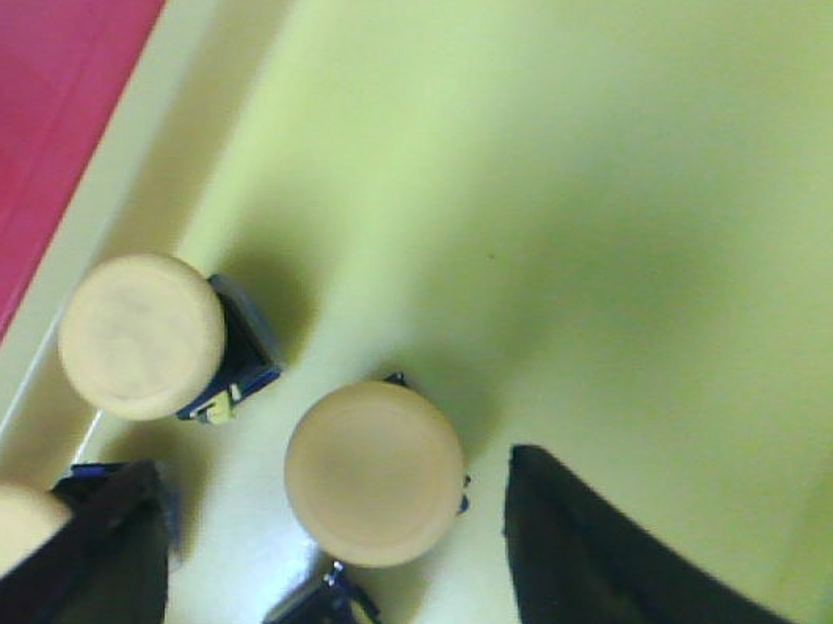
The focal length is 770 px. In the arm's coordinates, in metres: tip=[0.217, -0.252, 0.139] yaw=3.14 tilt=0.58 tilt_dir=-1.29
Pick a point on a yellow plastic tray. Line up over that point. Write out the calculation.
Yellow plastic tray: at (524, 177)
Spot straight below the gripper: (388, 494)
Gap right in the image ≈ 0.038 m
Gap up in the image ≈ 0.090 m
Image right, in the arm's axes = (cos(yaw), sin(yaw)) = (cos(3.14), sin(3.14)) = (-1.000, 0.002)
Image up, in the arm's axes = (-sin(yaw), cos(yaw)) = (-0.002, -1.000)
Move = gap right × image right + gap up × image up = 0.038 × (-1.000, 0.002) + 0.090 × (-0.002, -1.000) = (-0.038, -0.090) m
Target = tip + move = (0.217, -0.252) + (-0.038, -0.090) = (0.179, -0.342) m
Length of the move = √((-0.038)² + (-0.090)²) = 0.098 m
Lined up before moving (within 0.02 m)? 0.098 ≥ 0.02, so no
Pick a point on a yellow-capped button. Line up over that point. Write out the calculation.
Yellow-capped button: at (374, 460)
Spot straight below the gripper: (388, 494)
Gap right in the image ≈ -0.002 m
Gap up in the image ≈ 0.007 m
Image right, in the arm's axes = (cos(yaw), sin(yaw)) = (cos(3.14), sin(3.14)) = (-1.000, 0.002)
Image up, in the arm's axes = (-sin(yaw), cos(yaw)) = (-0.002, -1.000)
Move = gap right × image right + gap up × image up = -0.002 × (-1.000, 0.002) + 0.007 × (-0.002, -1.000) = (0.002, -0.007) m
Target = tip + move = (0.217, -0.252) + (0.002, -0.007) = (0.219, -0.259) m
Length of the move = √(0.002² + (-0.007)²) = 0.007 m
Lined up before moving (within 0.02 m)? 0.007 < 0.02, so yes
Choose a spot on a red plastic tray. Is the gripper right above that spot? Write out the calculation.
Red plastic tray: at (11, 41)
Spot straight below the gripper: (388, 494)
Gap right in the image ≈ -0.132 m
Gap up in the image ≈ 0.152 m
Image right, in the arm's axes = (cos(yaw), sin(yaw)) = (cos(3.14), sin(3.14)) = (-1.000, 0.002)
Image up, in the arm's axes = (-sin(yaw), cos(yaw)) = (-0.002, -1.000)
Move = gap right × image right + gap up × image up = -0.132 × (-1.000, 0.002) + 0.152 × (-0.002, -1.000) = (0.132, -0.152) m
Target = tip + move = (0.217, -0.252) + (0.132, -0.152) = (0.349, -0.404) m
Length of the move = √(0.132² + (-0.152)²) = 0.201 m
Lined up (within 0.02 m)? 0.201 ≥ 0.02, so no
